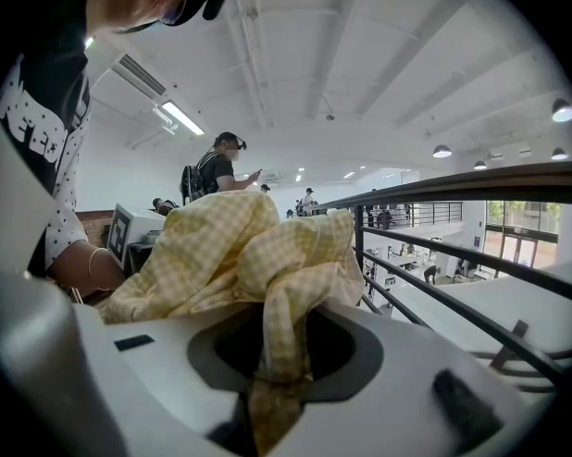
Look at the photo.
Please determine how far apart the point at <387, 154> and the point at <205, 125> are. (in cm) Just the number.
564.4
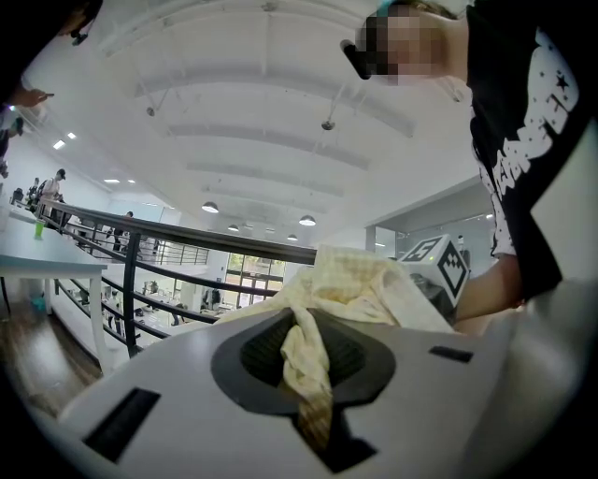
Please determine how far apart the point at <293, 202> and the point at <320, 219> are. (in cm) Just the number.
175.3
